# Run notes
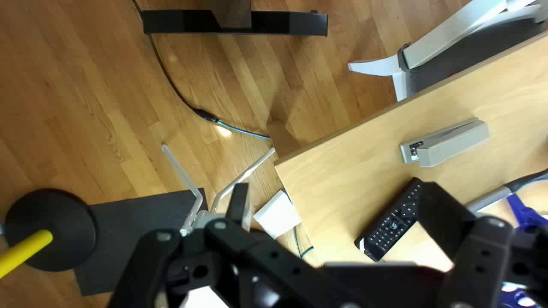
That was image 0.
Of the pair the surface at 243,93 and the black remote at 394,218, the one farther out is the surface at 243,93.
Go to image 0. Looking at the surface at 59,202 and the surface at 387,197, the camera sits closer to the surface at 387,197.
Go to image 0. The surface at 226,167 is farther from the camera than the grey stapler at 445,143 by 754 mm.
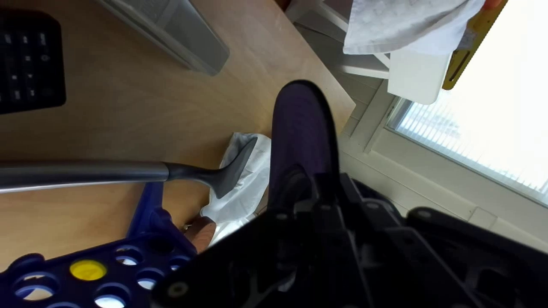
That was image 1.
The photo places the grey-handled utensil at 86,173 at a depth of 237 mm.
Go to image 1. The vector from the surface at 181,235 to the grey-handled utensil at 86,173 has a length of 105 mm.
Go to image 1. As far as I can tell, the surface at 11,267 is 204 mm from the camera.
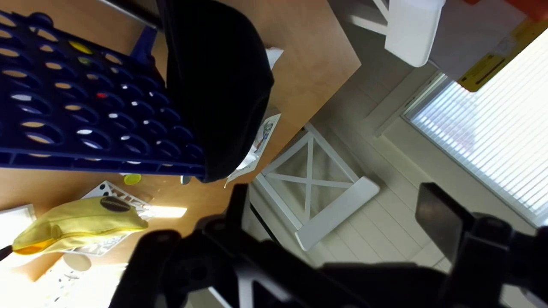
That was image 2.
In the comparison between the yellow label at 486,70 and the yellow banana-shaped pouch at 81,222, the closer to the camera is the yellow banana-shaped pouch.
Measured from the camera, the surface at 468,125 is 1353 mm away.
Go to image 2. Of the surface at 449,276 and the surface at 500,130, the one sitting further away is the surface at 500,130.
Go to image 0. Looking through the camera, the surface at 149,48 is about 1124 mm away.
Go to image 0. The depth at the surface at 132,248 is 1271 mm.
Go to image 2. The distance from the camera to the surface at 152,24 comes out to 419 mm.
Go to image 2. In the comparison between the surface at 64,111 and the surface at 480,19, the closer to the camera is the surface at 64,111.
